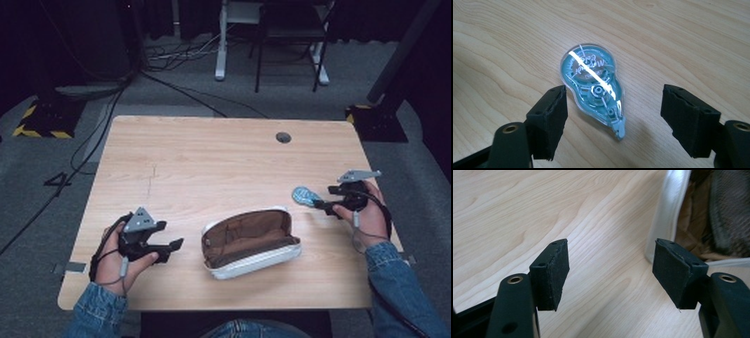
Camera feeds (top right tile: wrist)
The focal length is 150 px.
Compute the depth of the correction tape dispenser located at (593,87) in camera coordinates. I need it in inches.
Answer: Approx. 4.9 inches.
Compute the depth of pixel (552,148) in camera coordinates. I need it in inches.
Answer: Approx. 2.7 inches.
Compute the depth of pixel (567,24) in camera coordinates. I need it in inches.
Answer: Approx. 7.0 inches.
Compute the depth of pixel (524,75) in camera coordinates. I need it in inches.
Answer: Approx. 5.7 inches.
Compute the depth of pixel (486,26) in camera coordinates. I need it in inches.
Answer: Approx. 7.0 inches.
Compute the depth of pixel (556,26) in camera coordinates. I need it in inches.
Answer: Approx. 6.9 inches.
